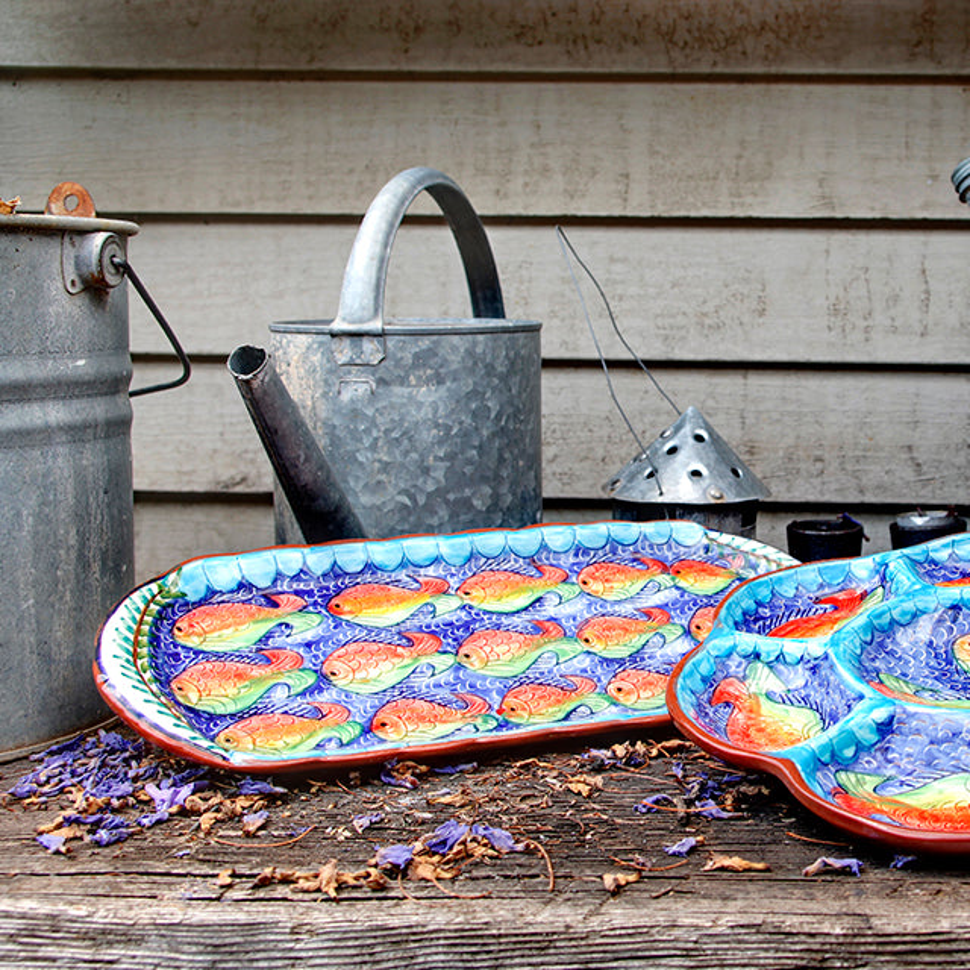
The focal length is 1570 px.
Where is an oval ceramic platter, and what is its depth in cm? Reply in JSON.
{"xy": [416, 643], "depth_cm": 102.5}
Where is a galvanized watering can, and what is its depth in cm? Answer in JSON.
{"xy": [402, 396], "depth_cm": 113.9}
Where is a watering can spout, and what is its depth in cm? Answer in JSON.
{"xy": [293, 450], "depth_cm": 106.6}
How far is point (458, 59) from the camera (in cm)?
143.2
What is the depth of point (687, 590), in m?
1.10
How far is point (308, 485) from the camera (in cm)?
109.1
